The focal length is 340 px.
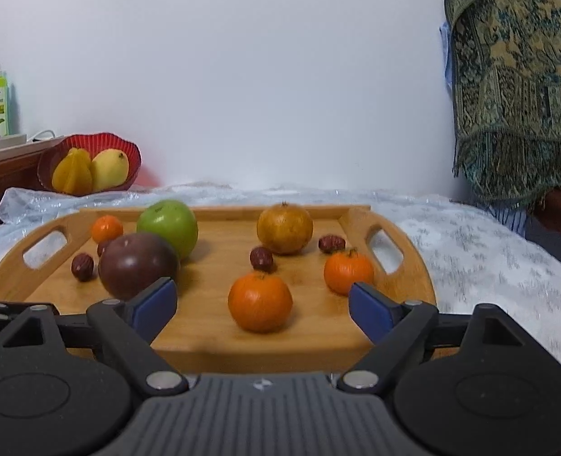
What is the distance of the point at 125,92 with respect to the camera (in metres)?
0.680

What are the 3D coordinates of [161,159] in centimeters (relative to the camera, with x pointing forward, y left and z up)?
(73.6, 27.6, 15.7)

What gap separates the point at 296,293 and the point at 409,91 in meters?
0.617

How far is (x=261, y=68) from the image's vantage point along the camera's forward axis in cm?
67.0

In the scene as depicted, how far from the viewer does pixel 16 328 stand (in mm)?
66

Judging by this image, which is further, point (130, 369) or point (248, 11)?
point (248, 11)

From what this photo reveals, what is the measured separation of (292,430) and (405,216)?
0.471 meters

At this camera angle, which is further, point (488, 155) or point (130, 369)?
point (488, 155)

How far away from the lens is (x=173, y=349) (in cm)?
17.8

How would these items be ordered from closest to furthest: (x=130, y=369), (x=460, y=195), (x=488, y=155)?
1. (x=130, y=369)
2. (x=488, y=155)
3. (x=460, y=195)

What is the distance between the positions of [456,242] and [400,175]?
40.4cm

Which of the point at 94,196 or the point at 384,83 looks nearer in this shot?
the point at 94,196

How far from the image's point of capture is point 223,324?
0.230 m

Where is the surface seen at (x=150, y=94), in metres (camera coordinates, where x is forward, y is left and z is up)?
(0.684, 0.294, 0.301)

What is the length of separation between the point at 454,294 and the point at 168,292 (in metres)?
0.249

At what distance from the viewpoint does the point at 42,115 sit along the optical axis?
687mm

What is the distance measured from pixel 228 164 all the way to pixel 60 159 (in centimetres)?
37.6

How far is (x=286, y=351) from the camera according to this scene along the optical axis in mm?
182

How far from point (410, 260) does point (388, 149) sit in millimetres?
534

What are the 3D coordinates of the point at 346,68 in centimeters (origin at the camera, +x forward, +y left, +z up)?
(66.9, -14.9, 34.5)

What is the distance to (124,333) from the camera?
0.243 feet

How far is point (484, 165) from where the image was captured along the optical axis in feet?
1.857

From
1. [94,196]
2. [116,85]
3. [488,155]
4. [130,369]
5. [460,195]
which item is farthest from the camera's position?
[460,195]
